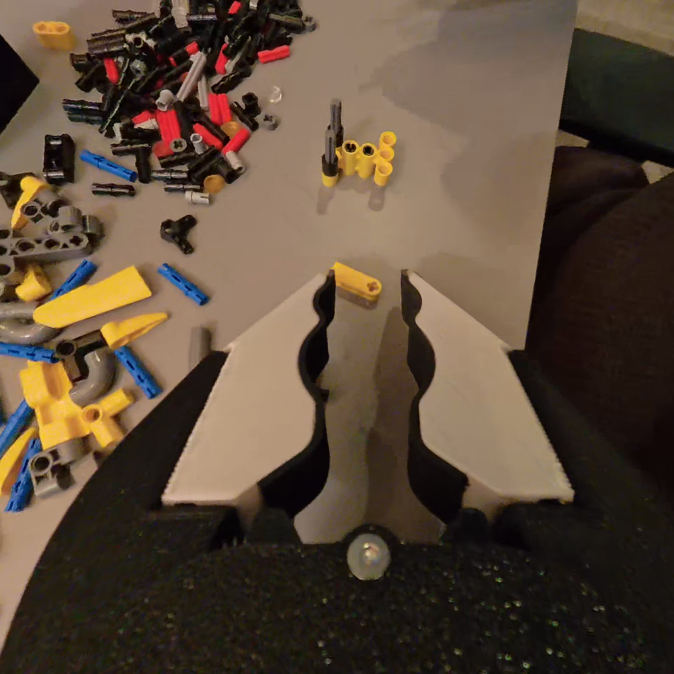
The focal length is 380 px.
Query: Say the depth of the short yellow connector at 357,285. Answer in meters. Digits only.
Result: 0.159
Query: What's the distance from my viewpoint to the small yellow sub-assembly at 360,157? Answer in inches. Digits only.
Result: 6.5
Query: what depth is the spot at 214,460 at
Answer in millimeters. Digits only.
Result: 73
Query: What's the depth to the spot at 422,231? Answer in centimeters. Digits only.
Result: 17.3
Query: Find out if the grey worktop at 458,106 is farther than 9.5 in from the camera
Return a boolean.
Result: False
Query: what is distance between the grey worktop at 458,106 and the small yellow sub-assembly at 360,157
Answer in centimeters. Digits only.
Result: 7.1
